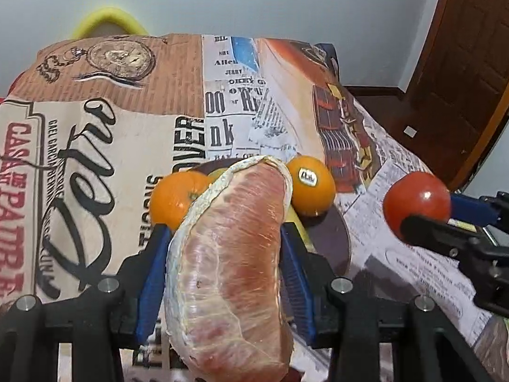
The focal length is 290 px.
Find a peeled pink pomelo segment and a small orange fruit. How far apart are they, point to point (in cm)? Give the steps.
Peeled pink pomelo segment: at (227, 327), depth ~ 8.6 cm
Small orange fruit: at (313, 196), depth ~ 26.4 cm
Offset across the image ~ 8.4 cm
Depth offset = 26.4 - 8.6 = 17.8 cm
Straight-line distance = sqrt(offset across the image**2 + depth offset**2) = sqrt(8.4**2 + 17.8**2) = 19.7 cm
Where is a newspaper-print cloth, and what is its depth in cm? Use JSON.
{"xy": [39, 207], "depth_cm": 26.0}
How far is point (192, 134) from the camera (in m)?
0.391
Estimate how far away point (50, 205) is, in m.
0.255
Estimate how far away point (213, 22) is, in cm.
126.5
